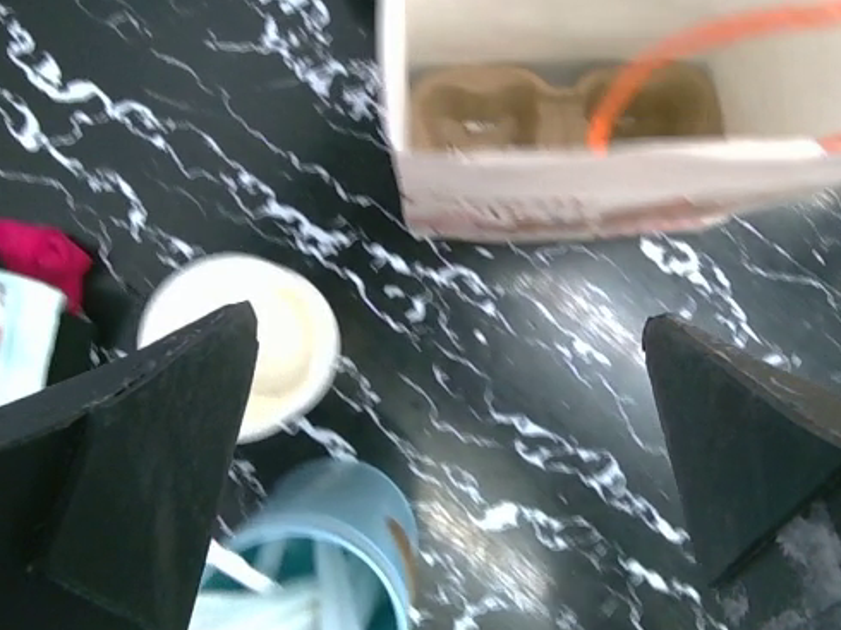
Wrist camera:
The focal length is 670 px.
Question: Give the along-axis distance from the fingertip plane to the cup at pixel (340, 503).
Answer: Moving straight along its axis, the tool tip reaches the level of the cup at pixel (340, 503) after 39 millimeters.

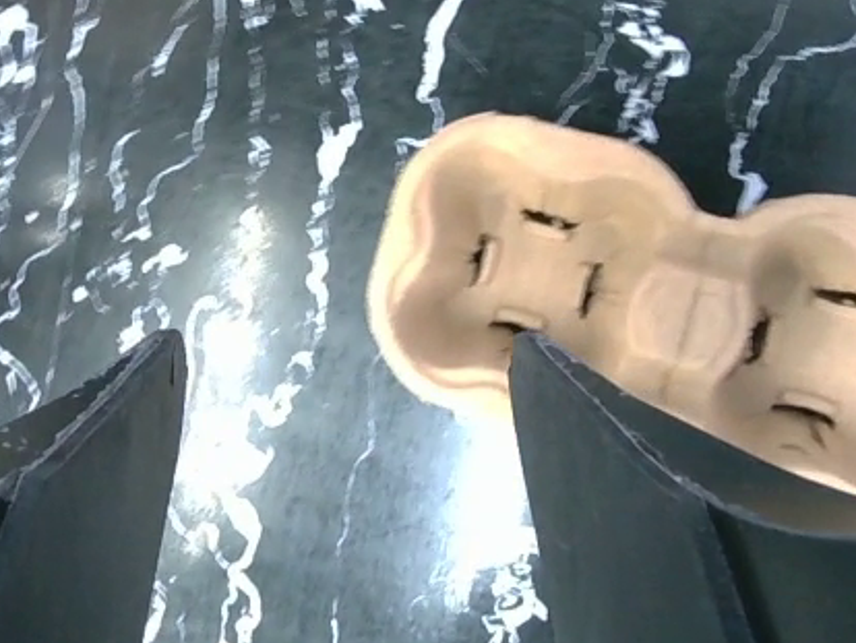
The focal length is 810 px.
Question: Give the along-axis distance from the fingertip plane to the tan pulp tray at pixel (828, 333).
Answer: Moving straight along its axis, the tool tip reaches the level of the tan pulp tray at pixel (828, 333) after 80 millimeters.

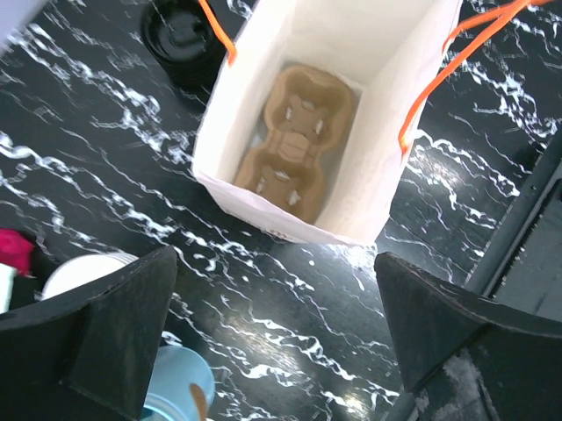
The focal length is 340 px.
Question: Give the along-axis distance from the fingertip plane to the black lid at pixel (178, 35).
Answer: Moving straight along its axis, the tool tip reaches the level of the black lid at pixel (178, 35) after 347 millimeters.

